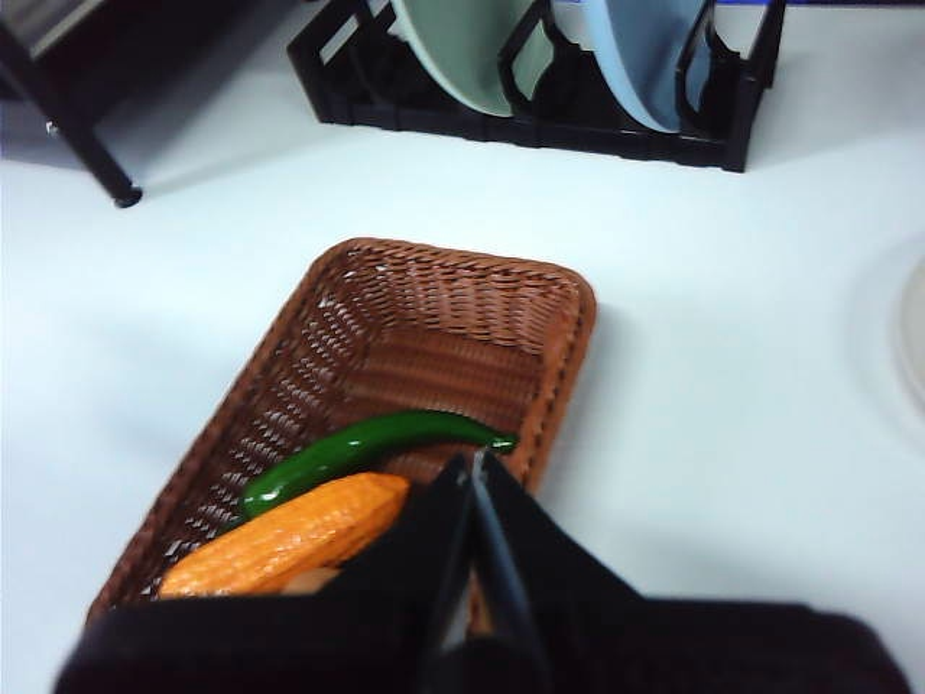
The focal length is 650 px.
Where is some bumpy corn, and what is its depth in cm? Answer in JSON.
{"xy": [289, 540], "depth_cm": 33.6}
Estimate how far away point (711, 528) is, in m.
0.35
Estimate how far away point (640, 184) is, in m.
0.52
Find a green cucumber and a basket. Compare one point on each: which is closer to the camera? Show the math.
Green cucumber: at (367, 448), depth ≈ 37.6 cm
Basket: at (432, 298), depth ≈ 44.2 cm
Compare the depths: 37.6 < 44.2
Answer: green cucumber
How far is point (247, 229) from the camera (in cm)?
58.6
